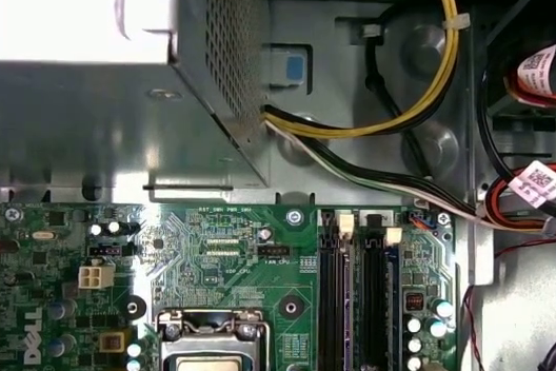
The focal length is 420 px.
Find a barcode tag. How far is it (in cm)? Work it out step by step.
Pixel: (534, 70)
Opposite edges: (533, 92), (537, 52)
Apparent span = sqrt((537 - 533)^2 + (92 - 52)^2) = 40 px
Physical span: about 1.4 cm
Distance from the camera = focal length * physical span / apparent span = 420 * 1.4 / 40 = 14.7 cm
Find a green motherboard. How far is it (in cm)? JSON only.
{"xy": [127, 307], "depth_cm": 19.8}
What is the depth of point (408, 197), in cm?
20.9
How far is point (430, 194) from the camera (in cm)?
20.0
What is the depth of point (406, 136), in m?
0.216
